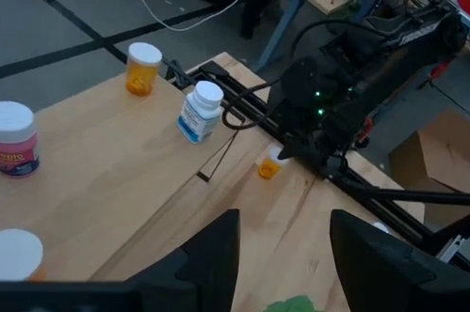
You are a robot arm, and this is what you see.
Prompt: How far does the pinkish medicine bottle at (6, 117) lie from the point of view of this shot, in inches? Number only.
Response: 10.8

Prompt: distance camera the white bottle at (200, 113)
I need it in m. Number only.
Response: 0.414

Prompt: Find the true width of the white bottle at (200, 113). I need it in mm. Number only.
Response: 53

